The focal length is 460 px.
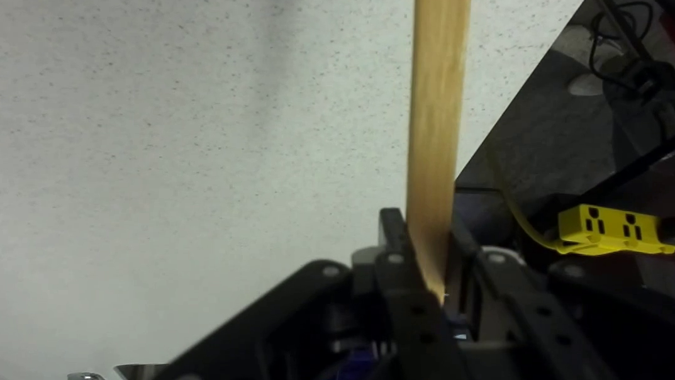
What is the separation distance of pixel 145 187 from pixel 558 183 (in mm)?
1783

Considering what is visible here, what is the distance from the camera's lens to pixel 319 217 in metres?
0.427

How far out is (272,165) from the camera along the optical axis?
35.8 cm

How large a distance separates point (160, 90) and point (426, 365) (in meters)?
0.258

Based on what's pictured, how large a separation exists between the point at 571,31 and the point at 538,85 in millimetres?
211

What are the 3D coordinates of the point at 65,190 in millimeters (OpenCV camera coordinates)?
(-220, 0, 371)

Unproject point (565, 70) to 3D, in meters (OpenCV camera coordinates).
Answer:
(0.662, -0.347, 1.344)

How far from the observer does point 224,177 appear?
368 mm

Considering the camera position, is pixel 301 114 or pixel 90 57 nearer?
pixel 90 57

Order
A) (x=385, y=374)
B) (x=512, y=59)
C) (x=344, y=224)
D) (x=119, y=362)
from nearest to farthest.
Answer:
(x=385, y=374)
(x=512, y=59)
(x=344, y=224)
(x=119, y=362)

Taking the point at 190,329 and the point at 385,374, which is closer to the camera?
the point at 385,374

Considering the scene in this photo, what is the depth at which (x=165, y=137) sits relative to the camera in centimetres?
32.4

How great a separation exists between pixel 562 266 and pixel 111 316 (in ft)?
2.053

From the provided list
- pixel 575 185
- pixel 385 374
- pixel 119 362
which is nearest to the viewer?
pixel 385 374

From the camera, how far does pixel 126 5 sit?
0.235 meters

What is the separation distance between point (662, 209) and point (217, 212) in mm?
415

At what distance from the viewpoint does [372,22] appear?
250 millimetres

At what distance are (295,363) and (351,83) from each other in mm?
211

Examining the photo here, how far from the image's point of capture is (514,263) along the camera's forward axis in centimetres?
12.9

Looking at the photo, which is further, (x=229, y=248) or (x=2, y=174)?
(x=229, y=248)

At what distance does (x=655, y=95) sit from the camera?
0.375 metres

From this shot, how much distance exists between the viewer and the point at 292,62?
27.3cm

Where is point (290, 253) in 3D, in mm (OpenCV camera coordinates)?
(-49, 67, 489)
